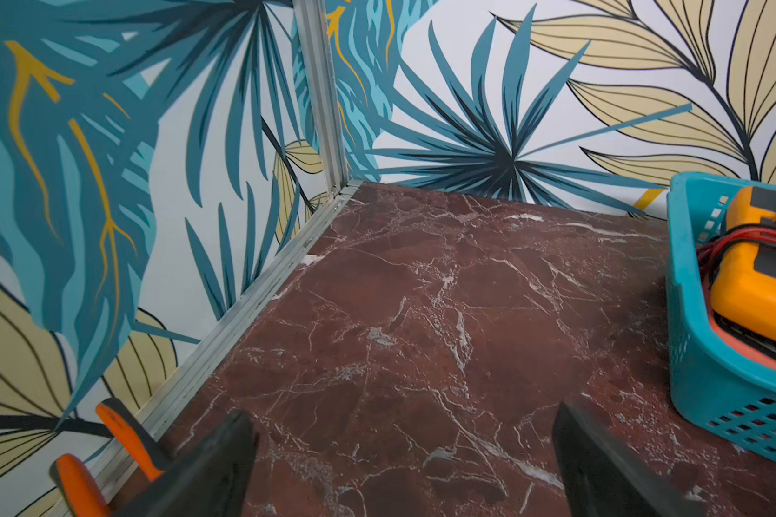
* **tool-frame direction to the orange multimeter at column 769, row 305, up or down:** down
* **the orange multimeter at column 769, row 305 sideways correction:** right by 22.5cm
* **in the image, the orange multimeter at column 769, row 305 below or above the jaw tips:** above
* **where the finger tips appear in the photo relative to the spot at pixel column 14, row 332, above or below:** below
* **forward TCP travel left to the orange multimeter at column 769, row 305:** 9.3cm
